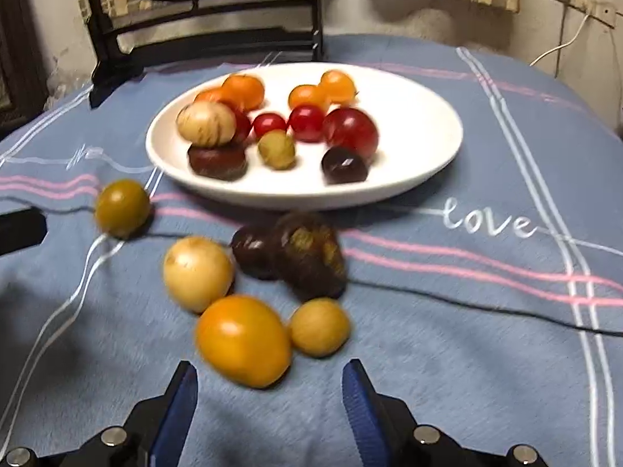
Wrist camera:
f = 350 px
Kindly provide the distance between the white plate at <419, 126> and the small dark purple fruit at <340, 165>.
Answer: It comes to 0.117 metres.
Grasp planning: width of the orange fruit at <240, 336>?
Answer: It measures about 0.042 metres.
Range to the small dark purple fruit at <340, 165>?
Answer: Looks like 0.204 metres.
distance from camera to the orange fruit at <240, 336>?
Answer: Depth: 0.137 metres.
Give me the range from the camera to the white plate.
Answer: Roughly 0.259 metres.
